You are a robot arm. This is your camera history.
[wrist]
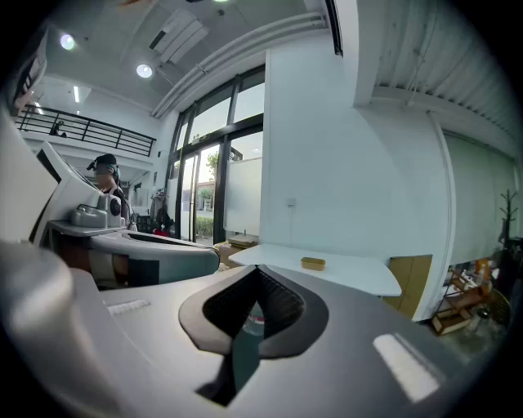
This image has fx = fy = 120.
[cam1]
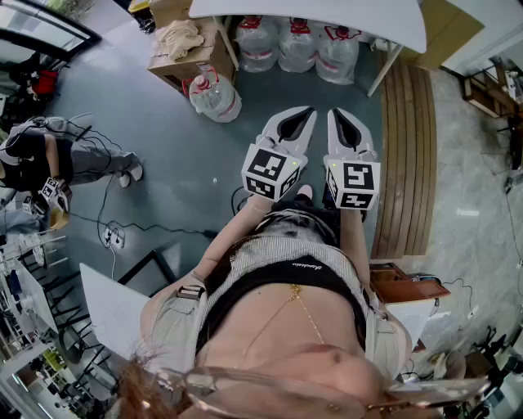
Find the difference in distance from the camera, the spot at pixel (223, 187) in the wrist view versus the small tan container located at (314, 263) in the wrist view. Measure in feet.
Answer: 4.6 ft
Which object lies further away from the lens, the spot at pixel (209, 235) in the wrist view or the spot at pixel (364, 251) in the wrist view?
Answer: The spot at pixel (209, 235) in the wrist view
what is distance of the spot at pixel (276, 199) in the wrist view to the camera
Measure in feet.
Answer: 4.6 ft
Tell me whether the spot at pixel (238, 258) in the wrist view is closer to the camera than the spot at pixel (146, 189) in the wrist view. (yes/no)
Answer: Yes
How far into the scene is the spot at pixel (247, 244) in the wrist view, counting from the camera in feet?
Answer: 4.2 ft
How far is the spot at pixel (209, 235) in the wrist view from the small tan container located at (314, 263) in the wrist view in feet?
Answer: 7.2 ft
